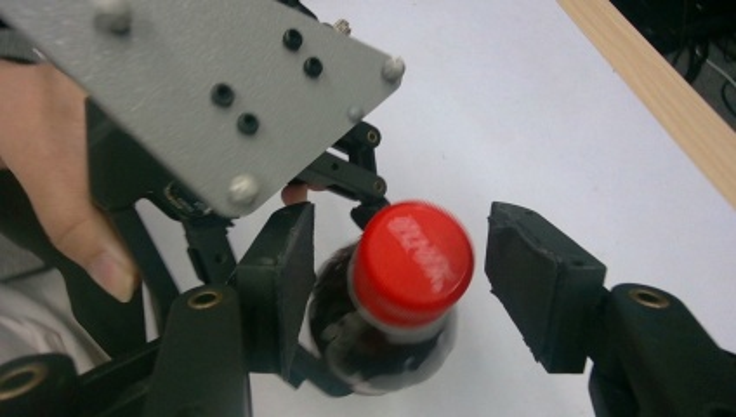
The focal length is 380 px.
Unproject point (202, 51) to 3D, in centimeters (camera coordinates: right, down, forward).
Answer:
(-3.6, -3.4, 8.1)

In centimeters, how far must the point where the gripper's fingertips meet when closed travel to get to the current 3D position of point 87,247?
9.9

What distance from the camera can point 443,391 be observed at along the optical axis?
0.850 ft

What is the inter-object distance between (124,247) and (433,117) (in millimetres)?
302

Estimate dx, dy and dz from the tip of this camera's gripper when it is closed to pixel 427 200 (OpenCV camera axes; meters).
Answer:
(0.043, -0.013, 0.213)

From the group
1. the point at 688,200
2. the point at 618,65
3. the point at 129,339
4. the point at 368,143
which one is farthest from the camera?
the point at 618,65

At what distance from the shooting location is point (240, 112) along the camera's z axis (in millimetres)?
88

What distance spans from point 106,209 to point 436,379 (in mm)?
229

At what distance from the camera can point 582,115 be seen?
0.38 meters

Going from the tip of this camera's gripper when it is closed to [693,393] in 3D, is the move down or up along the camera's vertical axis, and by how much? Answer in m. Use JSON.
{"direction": "down", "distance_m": 0.017}

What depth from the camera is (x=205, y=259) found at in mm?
131

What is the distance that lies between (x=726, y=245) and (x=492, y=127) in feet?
0.72

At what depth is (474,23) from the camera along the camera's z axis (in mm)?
431

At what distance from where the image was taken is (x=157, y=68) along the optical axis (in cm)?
7.6

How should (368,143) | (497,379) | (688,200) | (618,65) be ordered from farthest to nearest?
(618,65) → (688,200) → (497,379) → (368,143)

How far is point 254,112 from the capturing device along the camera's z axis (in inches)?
3.57

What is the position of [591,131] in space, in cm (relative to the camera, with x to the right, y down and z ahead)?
(22.0, -7.5, 36.9)

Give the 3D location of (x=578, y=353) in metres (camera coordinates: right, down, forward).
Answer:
(0.042, 0.029, 0.075)

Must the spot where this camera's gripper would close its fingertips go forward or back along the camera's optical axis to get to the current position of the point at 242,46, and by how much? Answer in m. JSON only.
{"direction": "back", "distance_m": 0.026}

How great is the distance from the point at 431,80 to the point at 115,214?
0.34 metres

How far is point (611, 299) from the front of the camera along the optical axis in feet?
0.22

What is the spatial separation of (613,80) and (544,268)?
425 millimetres

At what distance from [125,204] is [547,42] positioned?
453 millimetres

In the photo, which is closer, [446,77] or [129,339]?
[129,339]

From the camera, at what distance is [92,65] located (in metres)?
0.07

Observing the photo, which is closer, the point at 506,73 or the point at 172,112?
the point at 172,112

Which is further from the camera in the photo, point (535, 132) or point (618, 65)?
point (618, 65)
